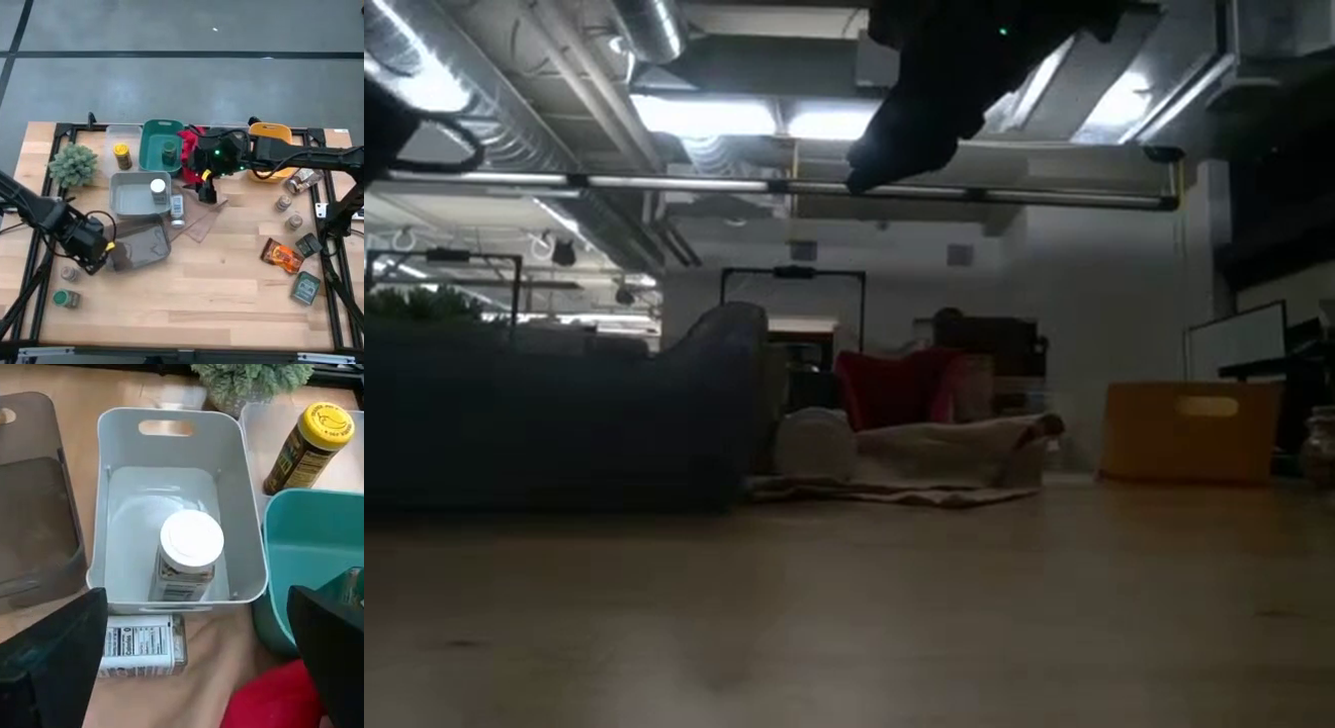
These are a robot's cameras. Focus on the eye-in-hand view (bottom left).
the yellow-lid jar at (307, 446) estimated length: 0.11 m
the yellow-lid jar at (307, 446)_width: 0.05 m
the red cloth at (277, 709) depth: 0.26 m
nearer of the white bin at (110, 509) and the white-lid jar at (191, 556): the white-lid jar
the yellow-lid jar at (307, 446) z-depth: 0.31 m
